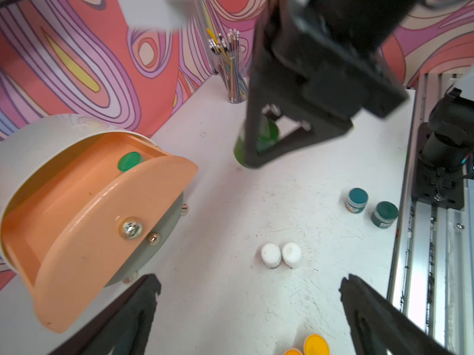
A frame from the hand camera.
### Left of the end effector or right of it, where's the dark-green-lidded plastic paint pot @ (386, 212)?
right

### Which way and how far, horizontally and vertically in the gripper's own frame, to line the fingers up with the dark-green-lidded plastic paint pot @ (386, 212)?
23.2 centimeters right; 11.8 centimeters down

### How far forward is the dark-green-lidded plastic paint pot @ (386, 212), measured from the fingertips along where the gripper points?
20.8 centimeters

